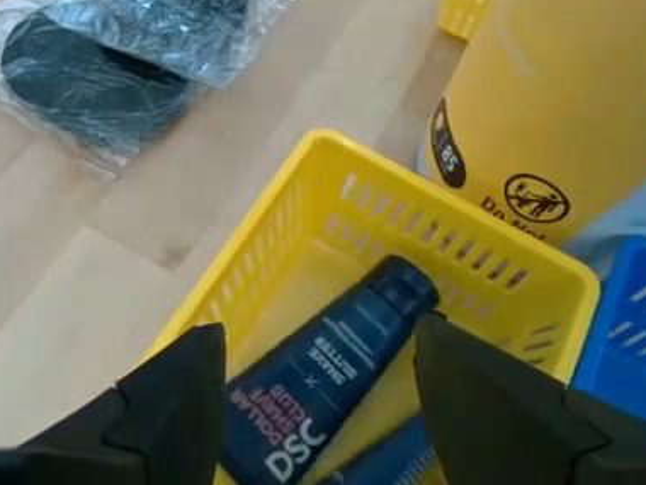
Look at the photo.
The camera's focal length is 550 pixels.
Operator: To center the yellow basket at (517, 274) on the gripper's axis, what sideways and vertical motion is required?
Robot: Right 8.0 cm, down 2.4 cm.
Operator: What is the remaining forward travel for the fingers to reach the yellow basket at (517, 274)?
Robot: 8.5 cm.
